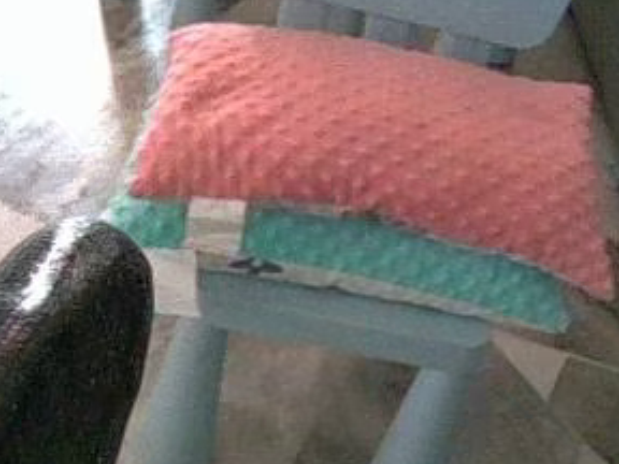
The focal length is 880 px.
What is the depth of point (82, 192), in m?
1.289
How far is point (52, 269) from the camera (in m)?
0.085
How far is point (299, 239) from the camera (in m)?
0.785
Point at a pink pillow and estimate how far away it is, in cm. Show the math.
Location: (463, 153)
Edge pixels: (157, 97), (594, 192)
Size in pixels = √((594 − 157)² + (192 − 97)²) = 447 px
Physical size ≈ 40.0 cm
Depth = focal length × physical size ÷ size in pixels = 880 × 40.0 ÷ 447 = 78.7 cm
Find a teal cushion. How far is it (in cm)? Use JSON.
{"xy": [353, 254], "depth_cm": 78.8}
